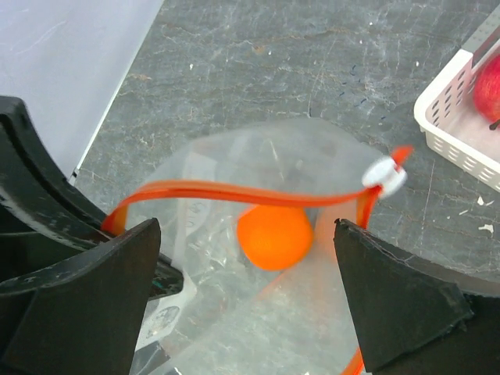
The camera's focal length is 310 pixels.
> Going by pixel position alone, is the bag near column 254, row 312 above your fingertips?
No.
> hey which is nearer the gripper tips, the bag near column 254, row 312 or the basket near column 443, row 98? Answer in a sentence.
It's the basket that's closer.
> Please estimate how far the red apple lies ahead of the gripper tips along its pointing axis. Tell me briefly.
Roughly 13.5 cm ahead of the tips.
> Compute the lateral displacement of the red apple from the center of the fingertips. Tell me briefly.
19.5 cm to the right, more or less.
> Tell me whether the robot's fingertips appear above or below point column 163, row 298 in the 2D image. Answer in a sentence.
The robot's fingertips appear above point column 163, row 298 in the 2D image.
